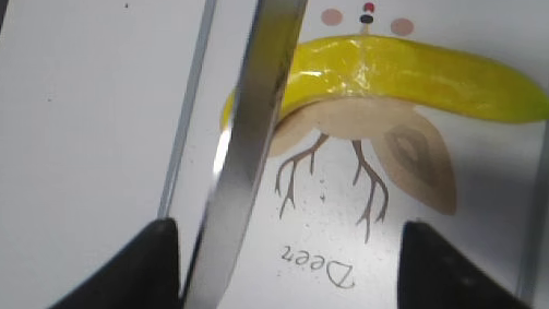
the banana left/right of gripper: right
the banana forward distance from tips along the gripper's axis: 16.5 cm
